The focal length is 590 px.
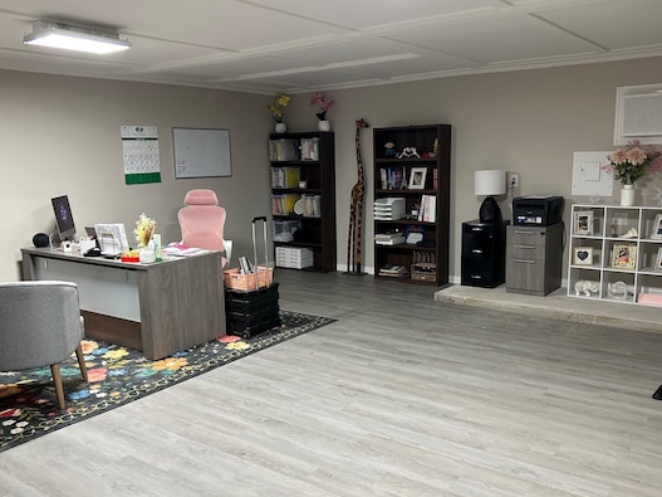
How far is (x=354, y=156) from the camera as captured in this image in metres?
7.54

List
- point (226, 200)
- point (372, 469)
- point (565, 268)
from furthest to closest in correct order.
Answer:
1. point (226, 200)
2. point (565, 268)
3. point (372, 469)

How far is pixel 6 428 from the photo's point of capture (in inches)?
131

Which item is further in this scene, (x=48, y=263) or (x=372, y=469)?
(x=48, y=263)

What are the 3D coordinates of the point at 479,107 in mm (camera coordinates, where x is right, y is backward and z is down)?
(1639, -6509, -1554)

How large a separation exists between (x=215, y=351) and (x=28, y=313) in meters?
1.53

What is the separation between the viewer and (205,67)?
19.1 ft

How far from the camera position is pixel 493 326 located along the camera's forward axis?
5156 mm

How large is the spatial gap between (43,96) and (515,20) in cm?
433

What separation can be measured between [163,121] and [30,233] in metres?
1.94

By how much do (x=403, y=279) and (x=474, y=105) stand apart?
2.16m

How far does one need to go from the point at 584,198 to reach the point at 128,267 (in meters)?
4.42

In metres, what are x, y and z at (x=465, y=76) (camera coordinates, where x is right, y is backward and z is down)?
(1.49, -6.55, -1.91)

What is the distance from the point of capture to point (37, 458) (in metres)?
2.99

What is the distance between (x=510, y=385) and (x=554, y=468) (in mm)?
1045

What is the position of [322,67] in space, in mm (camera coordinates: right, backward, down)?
(-87, -5886, -1802)

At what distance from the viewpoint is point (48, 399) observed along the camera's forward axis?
12.2 feet

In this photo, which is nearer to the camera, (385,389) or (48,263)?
(385,389)

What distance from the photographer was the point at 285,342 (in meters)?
4.81

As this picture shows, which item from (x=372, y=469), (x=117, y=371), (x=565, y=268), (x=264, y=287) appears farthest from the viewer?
(x=565, y=268)

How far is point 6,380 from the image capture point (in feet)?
13.3

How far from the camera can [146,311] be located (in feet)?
14.4

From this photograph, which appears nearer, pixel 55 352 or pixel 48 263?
pixel 55 352
